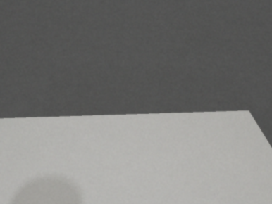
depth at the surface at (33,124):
59.2 centimetres
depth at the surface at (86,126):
59.9 centimetres
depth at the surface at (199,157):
55.6 centimetres
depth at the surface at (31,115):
164.2 centimetres
